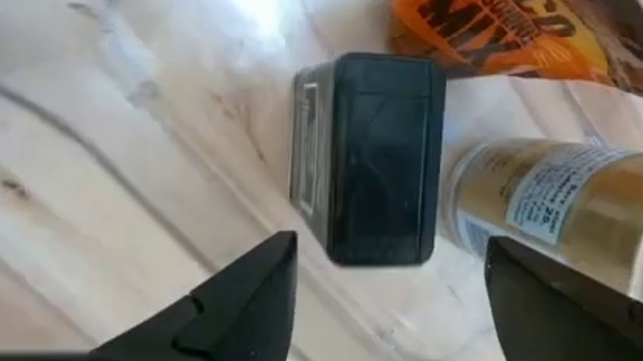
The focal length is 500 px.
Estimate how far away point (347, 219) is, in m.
0.133
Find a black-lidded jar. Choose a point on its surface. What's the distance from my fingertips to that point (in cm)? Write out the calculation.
Where the fingertips would meet: pixel (395, 253), depth ≈ 10.9 cm
Black-lidded jar: pixel (371, 160), depth ≈ 13.3 cm
Ahead = object depth - fingertip depth = 13.3 - 10.9 = 2.4 cm
Right of the fingertips ≈ -0.4 cm
Down from the fingertips ≈ -2.1 cm
Distance = sqrt(ahead^2 + right^2 + down^2) = sqrt(2.4^2 + (-0.4)^2 + (-2.1)^2) = 3.2 cm
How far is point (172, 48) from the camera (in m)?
0.198
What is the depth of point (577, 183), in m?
0.151
